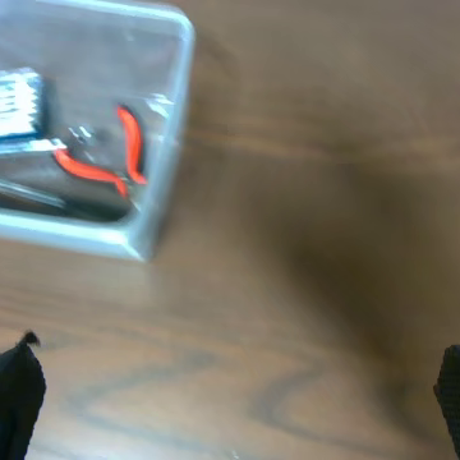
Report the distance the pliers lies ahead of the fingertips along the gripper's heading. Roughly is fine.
Around 271 millimeters to go.

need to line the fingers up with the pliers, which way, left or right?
For the pliers, it's left.

